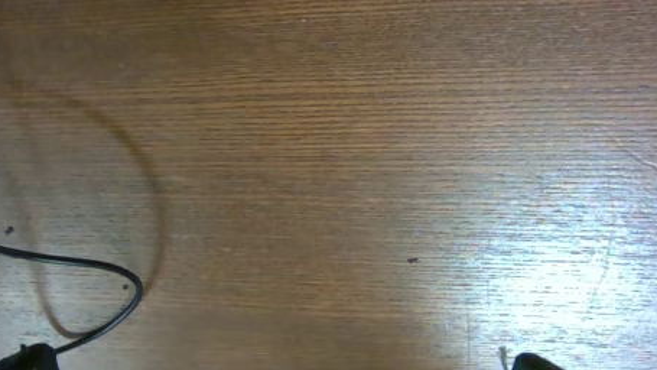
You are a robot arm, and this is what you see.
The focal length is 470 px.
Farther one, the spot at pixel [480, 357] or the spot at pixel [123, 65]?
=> spot at pixel [480, 357]
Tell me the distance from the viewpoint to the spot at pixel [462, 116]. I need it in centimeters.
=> 19.7
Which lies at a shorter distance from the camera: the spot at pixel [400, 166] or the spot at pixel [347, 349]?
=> spot at pixel [400, 166]
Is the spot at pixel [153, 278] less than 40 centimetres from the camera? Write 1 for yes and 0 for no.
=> 1
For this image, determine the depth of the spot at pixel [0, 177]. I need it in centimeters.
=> 21.0
